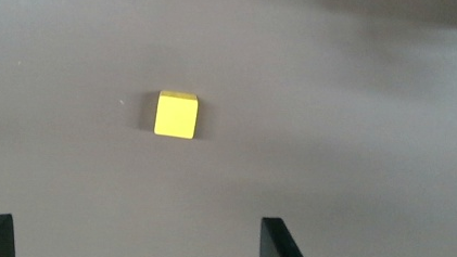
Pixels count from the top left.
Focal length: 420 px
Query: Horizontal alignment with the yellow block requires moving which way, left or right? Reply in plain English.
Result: Relative to my fingers, the yellow block is on my right.
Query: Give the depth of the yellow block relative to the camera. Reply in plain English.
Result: In this image, the depth of the yellow block is roughly 527 millimetres.
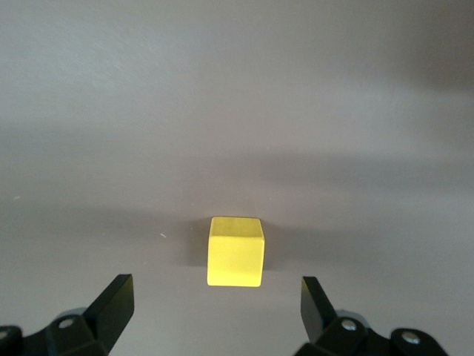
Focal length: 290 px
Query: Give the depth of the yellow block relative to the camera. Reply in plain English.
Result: In this image, the depth of the yellow block is roughly 253 millimetres.
